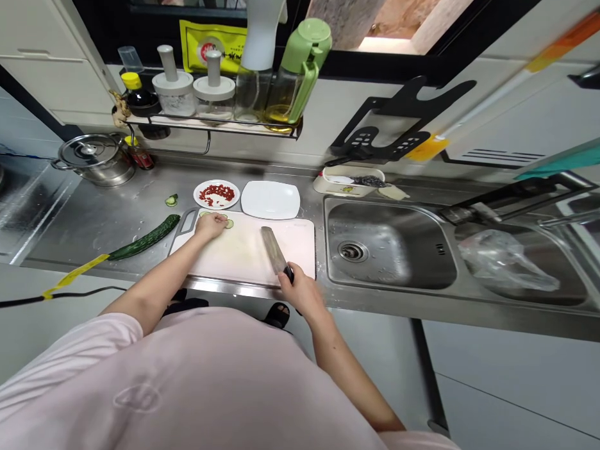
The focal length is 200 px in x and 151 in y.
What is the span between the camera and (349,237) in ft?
3.08

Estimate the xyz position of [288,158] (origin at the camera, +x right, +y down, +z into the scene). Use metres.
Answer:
(-0.039, -0.287, 0.683)

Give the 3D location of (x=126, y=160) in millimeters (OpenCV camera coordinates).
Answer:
(-517, -270, 487)

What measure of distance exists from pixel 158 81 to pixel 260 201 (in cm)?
42.9

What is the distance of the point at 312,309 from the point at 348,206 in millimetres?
722

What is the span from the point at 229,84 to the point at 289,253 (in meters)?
0.52

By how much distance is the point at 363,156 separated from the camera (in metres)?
0.60

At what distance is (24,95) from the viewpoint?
0.28 metres

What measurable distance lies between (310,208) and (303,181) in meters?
0.13

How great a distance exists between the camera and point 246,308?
1213mm

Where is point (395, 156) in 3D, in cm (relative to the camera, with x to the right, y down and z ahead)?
(22.4, -23.5, 64.0)

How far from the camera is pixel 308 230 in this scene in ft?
2.12

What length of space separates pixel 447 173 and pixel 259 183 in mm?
568

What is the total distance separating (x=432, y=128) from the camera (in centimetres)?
61.1

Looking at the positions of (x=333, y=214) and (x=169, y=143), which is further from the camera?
(x=333, y=214)

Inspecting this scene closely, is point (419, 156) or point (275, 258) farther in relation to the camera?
point (419, 156)

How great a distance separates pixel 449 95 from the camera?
0.50 m

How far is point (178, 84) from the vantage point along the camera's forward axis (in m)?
0.31

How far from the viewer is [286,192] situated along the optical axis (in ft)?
2.15

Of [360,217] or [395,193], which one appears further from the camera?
[360,217]

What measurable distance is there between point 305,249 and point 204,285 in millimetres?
308
